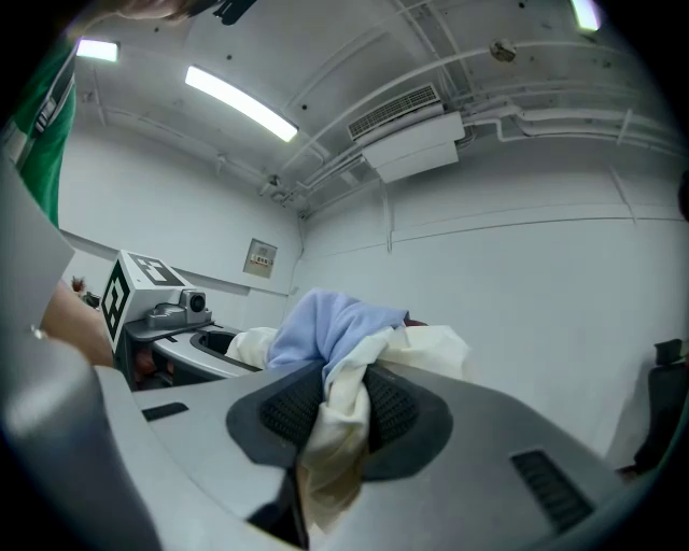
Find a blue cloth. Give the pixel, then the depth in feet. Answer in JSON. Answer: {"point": [322, 320], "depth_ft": 0.4}
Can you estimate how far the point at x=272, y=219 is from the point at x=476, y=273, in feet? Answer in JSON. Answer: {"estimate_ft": 9.4}
